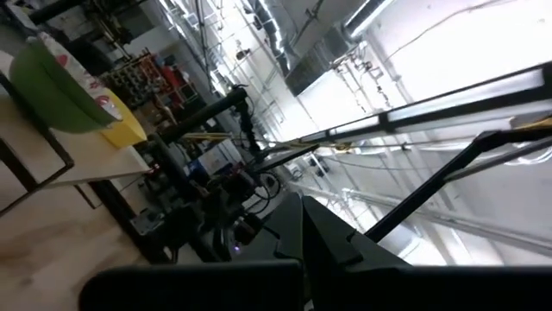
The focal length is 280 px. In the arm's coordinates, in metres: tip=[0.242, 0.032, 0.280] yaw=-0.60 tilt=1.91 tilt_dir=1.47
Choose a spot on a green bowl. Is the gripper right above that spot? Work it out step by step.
Green bowl: pixel (64, 116)
Where the gripper would land: below the picture
Gap right in the picture ≈ -0.252 m
Gap up in the picture ≈ 0.189 m
Picture right, in the arm's axes = (cos(yaw), sin(yaw)) = (cos(-0.60), sin(-0.60)) = (0.825, -0.565)
Picture up, in the arm's axes = (-sin(yaw), cos(yaw)) = (0.565, 0.825)
Move = gap right × picture right + gap up × picture up = -0.252 × (0.825, -0.565) + 0.189 × (0.565, 0.825) = (-0.101, 0.298) m
New position = tip + move = (0.242, 0.032) + (-0.101, 0.298) = (0.141, 0.330) m
Distance to move = √((-0.101)² + 0.298²) = 0.315 m
Lined up (within 0.02 m)? 0.315 ≥ 0.02, so no
